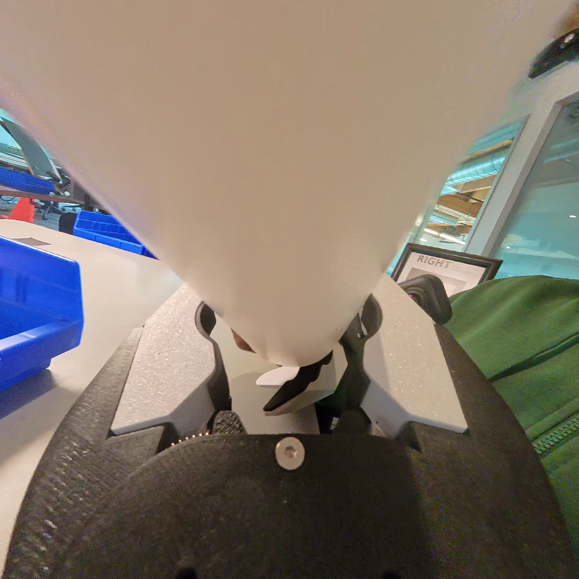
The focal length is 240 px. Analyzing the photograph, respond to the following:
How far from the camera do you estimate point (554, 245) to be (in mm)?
1532

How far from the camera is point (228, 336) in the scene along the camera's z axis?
38.4 centimetres

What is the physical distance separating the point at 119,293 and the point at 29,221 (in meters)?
4.268

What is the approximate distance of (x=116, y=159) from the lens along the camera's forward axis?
0.122ft

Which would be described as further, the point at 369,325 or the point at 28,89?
the point at 369,325

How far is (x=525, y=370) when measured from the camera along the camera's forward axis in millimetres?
223

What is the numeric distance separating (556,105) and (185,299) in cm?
272.7

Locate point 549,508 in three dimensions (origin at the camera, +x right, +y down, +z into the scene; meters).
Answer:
(0.049, 0.042, 0.046)

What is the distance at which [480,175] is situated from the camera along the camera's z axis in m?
2.753

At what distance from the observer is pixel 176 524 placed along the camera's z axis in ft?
0.136

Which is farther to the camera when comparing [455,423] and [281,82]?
[455,423]

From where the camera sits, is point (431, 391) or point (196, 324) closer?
point (431, 391)

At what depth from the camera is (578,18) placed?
1554 mm

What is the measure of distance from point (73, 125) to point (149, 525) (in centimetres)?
6.4

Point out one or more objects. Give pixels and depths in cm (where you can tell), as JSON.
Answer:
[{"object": "white bottle", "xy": [250, 156], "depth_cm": 3.6}, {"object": "green sleeve", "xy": [517, 344], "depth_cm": 24.9}, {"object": "grey table", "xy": [119, 282], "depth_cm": 45.5}, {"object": "framed card", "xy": [444, 272]}]

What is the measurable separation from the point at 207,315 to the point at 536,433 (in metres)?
0.249

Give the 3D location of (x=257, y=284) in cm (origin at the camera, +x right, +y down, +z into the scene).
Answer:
(-0.9, -0.1, 6.4)

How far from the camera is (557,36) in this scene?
63.55 inches
